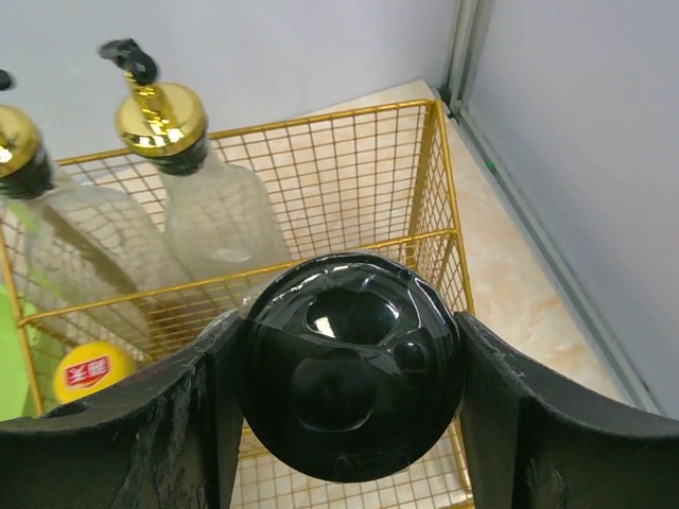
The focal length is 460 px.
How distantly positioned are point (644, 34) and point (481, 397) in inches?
13.22

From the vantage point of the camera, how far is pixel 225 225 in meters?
0.247

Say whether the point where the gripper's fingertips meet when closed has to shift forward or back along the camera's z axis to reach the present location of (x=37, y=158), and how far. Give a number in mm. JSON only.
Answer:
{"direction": "forward", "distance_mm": 48}

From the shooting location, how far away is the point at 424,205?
360 millimetres

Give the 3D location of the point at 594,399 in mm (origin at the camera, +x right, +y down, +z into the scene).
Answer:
(46, 26, 79)

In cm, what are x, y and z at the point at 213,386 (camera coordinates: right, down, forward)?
(-2.7, 2.9, 10.1)

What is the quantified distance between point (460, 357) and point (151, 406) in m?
0.079

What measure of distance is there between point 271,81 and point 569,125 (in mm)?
321

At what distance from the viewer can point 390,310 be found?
0.117 meters

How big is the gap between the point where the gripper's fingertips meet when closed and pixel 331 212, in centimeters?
37.1

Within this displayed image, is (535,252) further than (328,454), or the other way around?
(535,252)

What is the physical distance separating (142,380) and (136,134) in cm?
12.8

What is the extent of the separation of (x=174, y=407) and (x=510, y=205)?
525 mm

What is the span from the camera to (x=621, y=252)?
1.342 feet

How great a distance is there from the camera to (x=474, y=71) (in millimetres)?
564

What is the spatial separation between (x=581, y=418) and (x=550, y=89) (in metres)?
0.446

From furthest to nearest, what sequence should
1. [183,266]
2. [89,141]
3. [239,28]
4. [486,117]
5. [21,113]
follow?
[486,117], [89,141], [239,28], [183,266], [21,113]

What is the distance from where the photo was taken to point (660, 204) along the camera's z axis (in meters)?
0.347

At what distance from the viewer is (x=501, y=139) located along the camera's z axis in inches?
21.73

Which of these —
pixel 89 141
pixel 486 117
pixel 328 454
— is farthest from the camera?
pixel 486 117

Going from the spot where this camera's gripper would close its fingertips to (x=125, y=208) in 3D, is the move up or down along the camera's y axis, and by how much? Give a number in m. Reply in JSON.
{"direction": "up", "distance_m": 0.047}

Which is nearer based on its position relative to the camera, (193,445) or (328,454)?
(193,445)

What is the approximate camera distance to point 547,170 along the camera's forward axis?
0.478 metres

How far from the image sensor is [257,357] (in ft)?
0.400

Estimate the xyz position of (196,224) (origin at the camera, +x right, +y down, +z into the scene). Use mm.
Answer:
(-74, -16, 243)

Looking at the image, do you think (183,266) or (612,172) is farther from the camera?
(612,172)

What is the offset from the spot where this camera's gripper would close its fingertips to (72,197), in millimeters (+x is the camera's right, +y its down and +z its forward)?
(-131, -48, 76)
